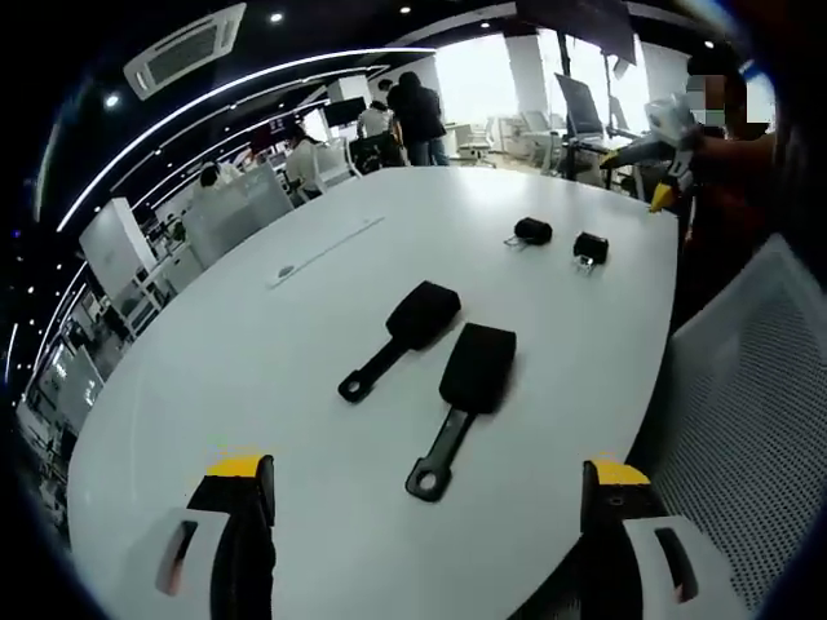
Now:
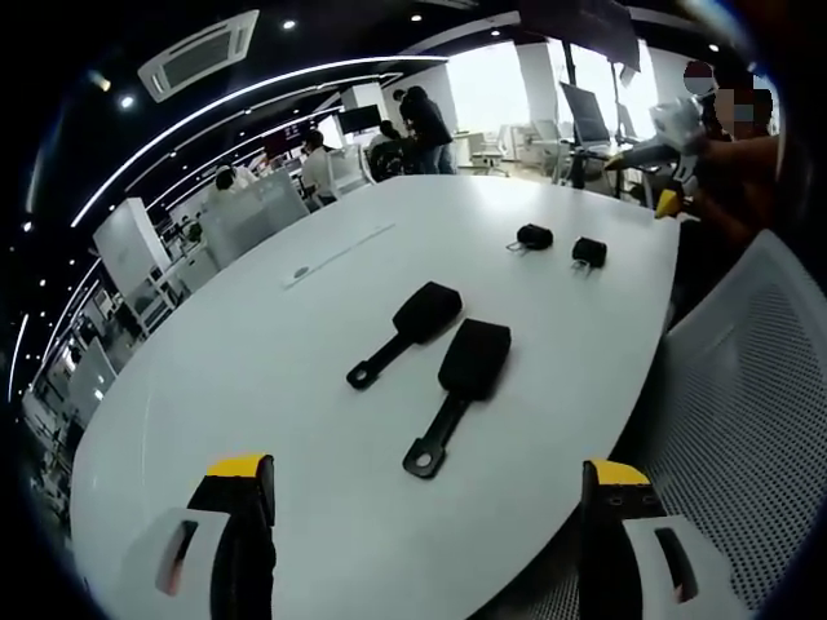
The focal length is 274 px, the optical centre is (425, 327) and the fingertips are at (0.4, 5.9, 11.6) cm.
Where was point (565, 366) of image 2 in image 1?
[572, 374]
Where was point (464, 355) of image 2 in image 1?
[467, 365]
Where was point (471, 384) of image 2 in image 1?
[474, 396]
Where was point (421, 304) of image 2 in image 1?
[417, 306]
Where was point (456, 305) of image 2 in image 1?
[455, 307]
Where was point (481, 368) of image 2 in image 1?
[485, 378]
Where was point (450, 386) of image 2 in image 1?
[452, 399]
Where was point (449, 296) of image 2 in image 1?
[446, 297]
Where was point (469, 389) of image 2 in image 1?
[473, 402]
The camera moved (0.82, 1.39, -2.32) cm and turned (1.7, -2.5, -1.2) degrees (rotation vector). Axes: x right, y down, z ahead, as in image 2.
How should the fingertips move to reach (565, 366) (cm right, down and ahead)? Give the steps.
Same point in image 1: (572, 374)
Lens distortion: too large to triangulate
Depth by eye ≈ 24.0 cm
Right of the camera ≈ 13.6 cm
Down from the camera ≈ 3.7 cm
From the fingertips = (right, down, depth) - fingertips = (13.6, 3.7, 24.0) - (0.4, 5.9, 11.6) = (13.2, -2.2, 12.4) cm
Between the fingers? no
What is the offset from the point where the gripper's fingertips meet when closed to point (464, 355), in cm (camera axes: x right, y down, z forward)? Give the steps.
Same point in image 1: (467, 365)
Lens distortion: small
Corrected for the turn = (467, 365) rotated by (-1.7, 2.5, 1.2) degrees = (479, 375)
Parallax in y = 375 - 355 = 20 px
Pixels from centre = 375 - 327 = 48 px
Depth = (focal length * move down - pixels from centre * move ahead) / parallax = (274 * 1.39 - 48 * (-2.32)) / 20 = (380.86 - (-111.36)) / 20 = 492.22 / 20 = 24.6 cm
Right of the camera = (x - centre x) * depth / focal length = (464 - 425) * 24.6 / 274 = 3.5 cm
Down from the camera = (y - centre y) * depth / focal length = (355 - 327) * 24.6 / 274 = 2.5 cm
From the fingertips = (right, down, depth) - fingertips = (3.5, 2.5, 24.6) - (0.4, 5.9, 11.6) = (3.1, -3.4, 13.0) cm
Between the fingers? no
